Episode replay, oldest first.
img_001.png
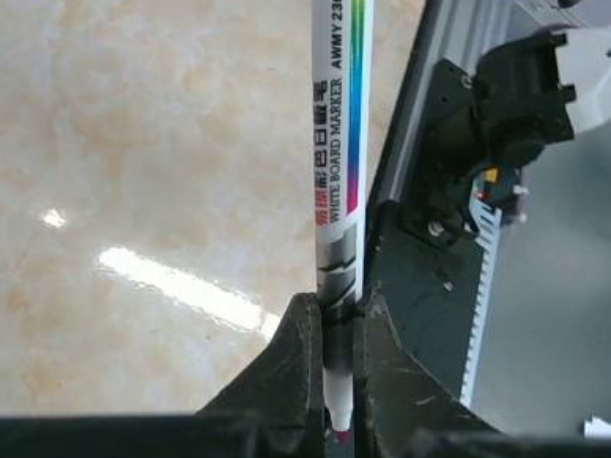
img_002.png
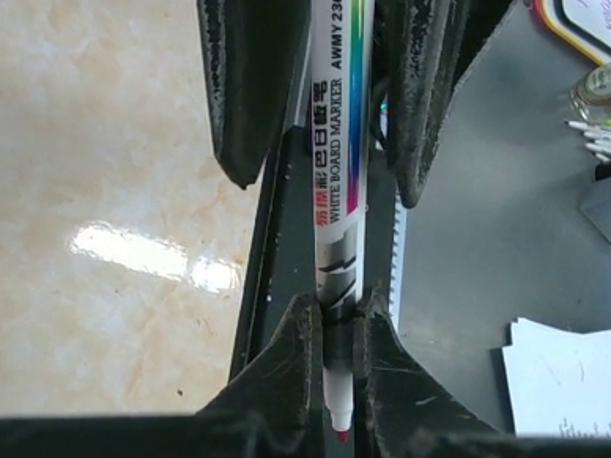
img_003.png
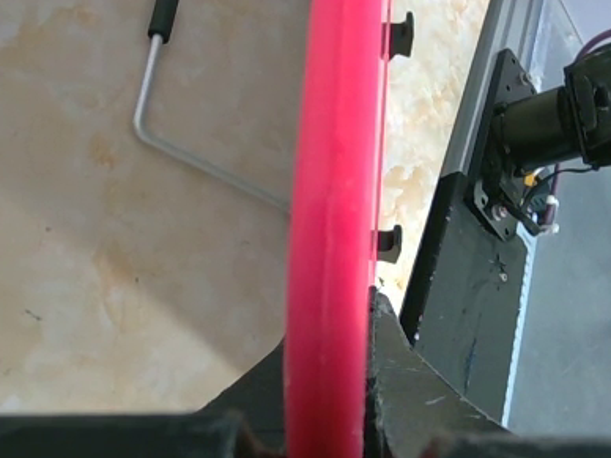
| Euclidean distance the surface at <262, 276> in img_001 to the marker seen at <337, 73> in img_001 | 36.0 centimetres. |
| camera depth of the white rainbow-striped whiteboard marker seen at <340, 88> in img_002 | 10.8 centimetres. |
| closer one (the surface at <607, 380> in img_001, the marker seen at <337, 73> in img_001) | The marker seen at <337, 73> in img_001. |
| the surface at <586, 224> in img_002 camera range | 73.2 centimetres. |
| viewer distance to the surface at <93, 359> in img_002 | 38.6 centimetres. |
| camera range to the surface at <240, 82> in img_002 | 11.7 centimetres. |
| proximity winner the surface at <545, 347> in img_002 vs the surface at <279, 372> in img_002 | The surface at <279, 372> in img_002. |
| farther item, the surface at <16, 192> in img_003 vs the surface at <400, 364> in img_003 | The surface at <16, 192> in img_003. |
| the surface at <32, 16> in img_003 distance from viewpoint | 25.0 centimetres. |
